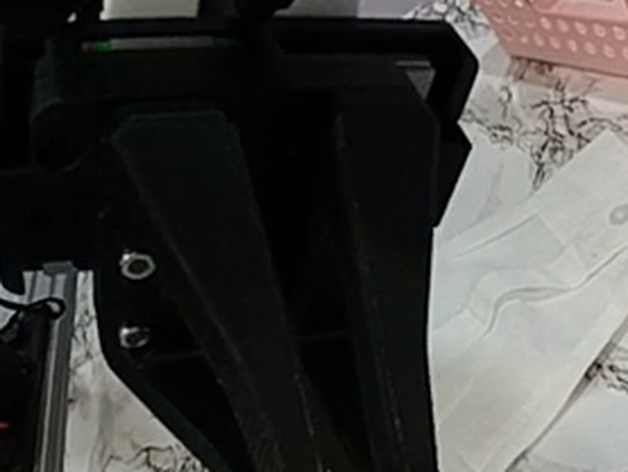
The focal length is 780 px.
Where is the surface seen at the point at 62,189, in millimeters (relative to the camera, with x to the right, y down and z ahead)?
(-51, -9, 152)

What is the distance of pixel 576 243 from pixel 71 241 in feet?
0.861

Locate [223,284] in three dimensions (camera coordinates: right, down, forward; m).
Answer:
(-0.014, 0.007, 0.115)

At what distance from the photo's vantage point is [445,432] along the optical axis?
1.073 ft

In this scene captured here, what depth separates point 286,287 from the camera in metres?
0.153

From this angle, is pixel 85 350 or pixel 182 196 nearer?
pixel 182 196

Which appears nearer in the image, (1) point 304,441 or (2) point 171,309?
(1) point 304,441

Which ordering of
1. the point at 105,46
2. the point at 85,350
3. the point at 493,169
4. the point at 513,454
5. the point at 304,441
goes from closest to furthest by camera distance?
the point at 304,441, the point at 105,46, the point at 513,454, the point at 493,169, the point at 85,350

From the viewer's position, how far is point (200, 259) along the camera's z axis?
0.116m

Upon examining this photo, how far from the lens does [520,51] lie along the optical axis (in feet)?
1.627

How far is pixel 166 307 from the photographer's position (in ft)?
0.483

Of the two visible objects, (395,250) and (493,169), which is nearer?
(395,250)

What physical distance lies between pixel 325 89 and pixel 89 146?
0.043 m

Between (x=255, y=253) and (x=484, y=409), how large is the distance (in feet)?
0.762

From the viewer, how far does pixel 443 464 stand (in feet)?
1.040

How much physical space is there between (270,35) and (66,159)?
0.148ft

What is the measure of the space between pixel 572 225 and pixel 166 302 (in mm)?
268

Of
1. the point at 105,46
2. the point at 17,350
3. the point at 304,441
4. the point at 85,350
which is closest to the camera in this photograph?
the point at 304,441

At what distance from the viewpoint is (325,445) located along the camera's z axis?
139mm

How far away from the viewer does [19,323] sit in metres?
0.633

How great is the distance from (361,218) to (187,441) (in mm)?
53

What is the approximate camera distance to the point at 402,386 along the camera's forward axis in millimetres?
117

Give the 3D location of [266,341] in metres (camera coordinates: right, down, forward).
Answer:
(-0.007, 0.016, 0.114)
